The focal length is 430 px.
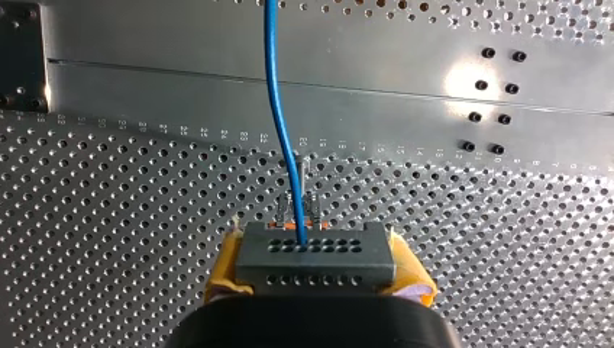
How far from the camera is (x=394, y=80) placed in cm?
42.3

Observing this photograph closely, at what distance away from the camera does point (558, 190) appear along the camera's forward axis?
45.9cm

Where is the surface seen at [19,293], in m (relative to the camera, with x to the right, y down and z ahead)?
(-0.324, 0.120, 0.489)

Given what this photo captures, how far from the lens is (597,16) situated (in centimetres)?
40.7

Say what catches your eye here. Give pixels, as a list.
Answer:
- grey connector [314,255]
- cable [280,109]

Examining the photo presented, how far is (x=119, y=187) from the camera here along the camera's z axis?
45.3cm

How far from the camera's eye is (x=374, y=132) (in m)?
0.438

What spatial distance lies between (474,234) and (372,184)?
0.412 feet

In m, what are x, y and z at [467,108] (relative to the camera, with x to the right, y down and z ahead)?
(0.156, -0.077, 0.432)

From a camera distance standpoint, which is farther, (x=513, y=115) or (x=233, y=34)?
(x=513, y=115)

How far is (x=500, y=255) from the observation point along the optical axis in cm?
48.2

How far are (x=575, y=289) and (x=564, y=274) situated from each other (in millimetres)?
25

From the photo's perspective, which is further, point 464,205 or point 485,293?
point 485,293

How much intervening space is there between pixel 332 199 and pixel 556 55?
10.08 inches

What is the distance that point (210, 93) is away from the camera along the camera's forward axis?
0.425 metres

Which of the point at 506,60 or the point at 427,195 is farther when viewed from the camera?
the point at 427,195

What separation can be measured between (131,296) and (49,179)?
0.152 m

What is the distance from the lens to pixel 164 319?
500mm
